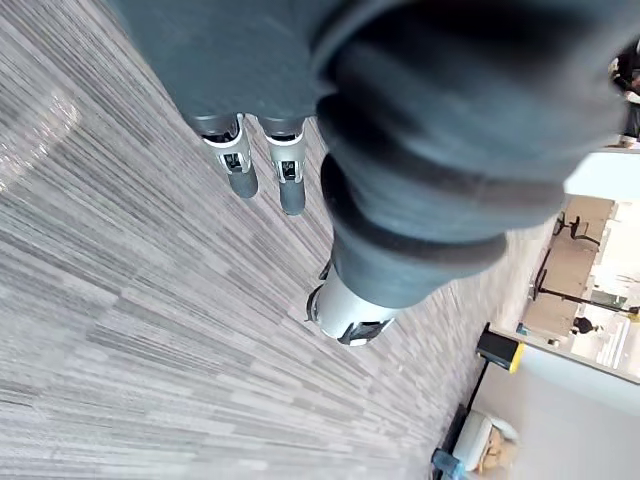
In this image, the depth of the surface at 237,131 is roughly 13.6 cm.
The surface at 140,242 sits 58.8 cm from the camera.
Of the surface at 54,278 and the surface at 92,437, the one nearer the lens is the surface at 54,278.
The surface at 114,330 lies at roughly 60.0 cm from the camera.
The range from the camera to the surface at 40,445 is 55.3 cm.
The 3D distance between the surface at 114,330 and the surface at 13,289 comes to 17.6 cm.
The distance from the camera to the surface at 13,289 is 47.2 cm.
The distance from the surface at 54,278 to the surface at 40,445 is 32.7 cm.
